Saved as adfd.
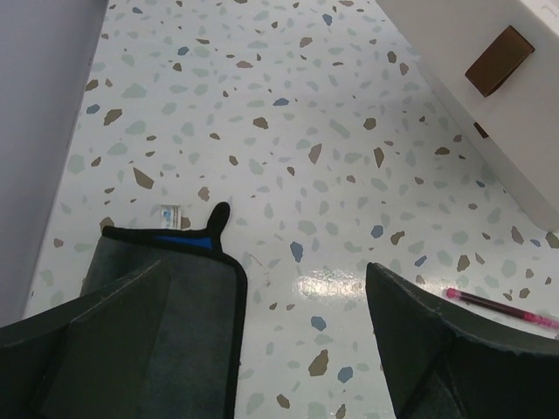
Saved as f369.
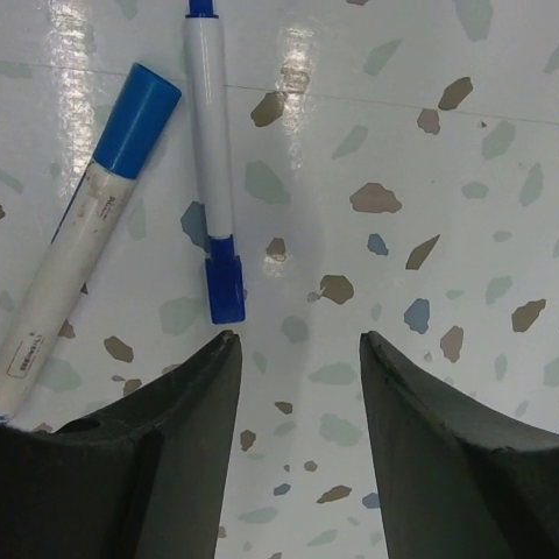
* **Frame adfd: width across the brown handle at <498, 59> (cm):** 2.0
